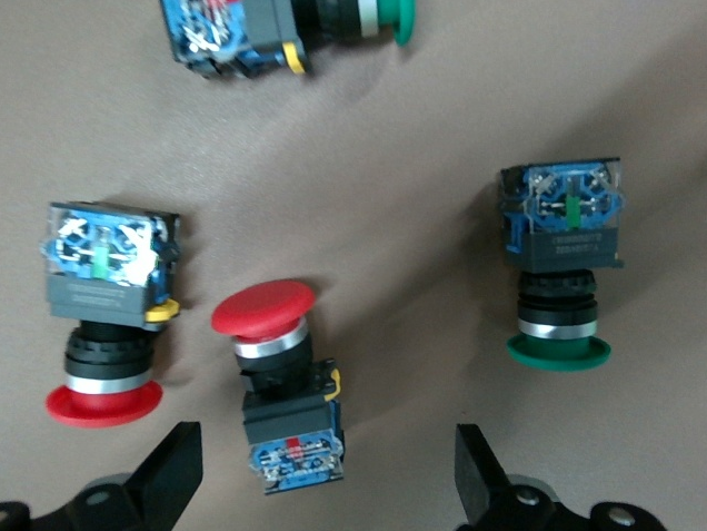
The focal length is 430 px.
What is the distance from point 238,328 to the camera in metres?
0.149

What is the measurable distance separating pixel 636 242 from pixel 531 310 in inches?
2.60

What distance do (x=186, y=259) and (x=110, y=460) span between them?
9.9cm

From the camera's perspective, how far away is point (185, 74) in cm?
16.1

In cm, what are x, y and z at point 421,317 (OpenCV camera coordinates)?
(3.0, 2.3, 18.7)

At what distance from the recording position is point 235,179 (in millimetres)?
170

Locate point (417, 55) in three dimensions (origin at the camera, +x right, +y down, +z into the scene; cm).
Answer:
(2.4, -8.0, 16.5)

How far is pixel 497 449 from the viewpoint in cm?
20.3

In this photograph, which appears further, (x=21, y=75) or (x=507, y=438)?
(x=507, y=438)

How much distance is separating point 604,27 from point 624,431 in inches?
7.13

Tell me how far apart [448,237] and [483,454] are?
3.43 inches

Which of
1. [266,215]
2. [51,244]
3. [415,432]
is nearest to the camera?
[51,244]

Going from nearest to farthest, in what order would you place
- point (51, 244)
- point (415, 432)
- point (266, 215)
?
point (51, 244) < point (266, 215) < point (415, 432)

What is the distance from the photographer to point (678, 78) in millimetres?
173

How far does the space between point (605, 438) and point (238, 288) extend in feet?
0.616

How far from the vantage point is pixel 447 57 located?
166 mm

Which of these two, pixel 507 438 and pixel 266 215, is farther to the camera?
pixel 507 438

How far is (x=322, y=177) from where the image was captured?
0.172 metres

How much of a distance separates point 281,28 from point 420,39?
0.190 feet

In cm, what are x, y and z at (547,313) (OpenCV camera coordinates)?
(7.2, 1.8, 15.9)

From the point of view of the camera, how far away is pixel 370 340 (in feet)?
0.615

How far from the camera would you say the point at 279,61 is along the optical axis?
0.147 m

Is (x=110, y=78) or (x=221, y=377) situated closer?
(x=110, y=78)
